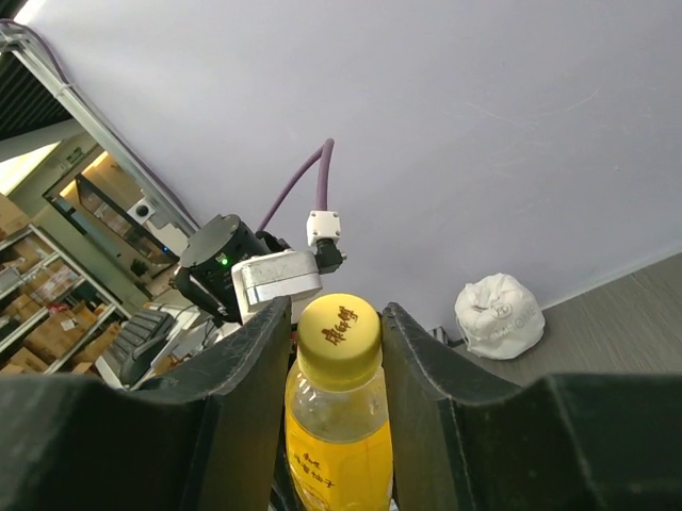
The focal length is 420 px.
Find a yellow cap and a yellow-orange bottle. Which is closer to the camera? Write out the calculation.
Yellow cap: pixel (339, 325), depth ≈ 14.5 cm
Yellow-orange bottle: pixel (339, 452), depth ≈ 16.9 cm
Compare the depths: 14.5 < 16.9
Closer: yellow cap
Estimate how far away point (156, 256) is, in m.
0.783
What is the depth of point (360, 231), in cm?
82.9
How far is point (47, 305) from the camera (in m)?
3.599
